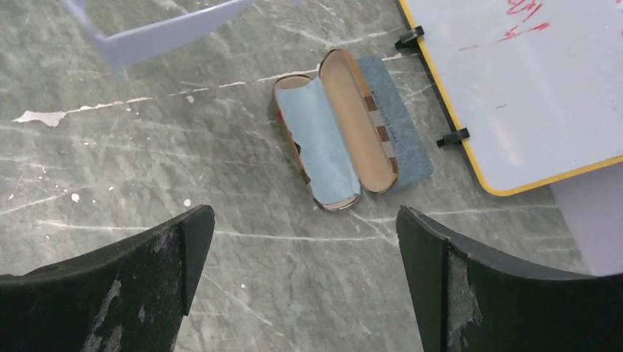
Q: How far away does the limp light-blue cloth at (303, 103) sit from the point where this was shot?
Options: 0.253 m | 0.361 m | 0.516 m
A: 0.361 m
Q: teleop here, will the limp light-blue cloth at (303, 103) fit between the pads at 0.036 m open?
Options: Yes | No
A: No
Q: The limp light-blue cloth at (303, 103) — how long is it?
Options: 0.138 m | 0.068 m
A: 0.138 m
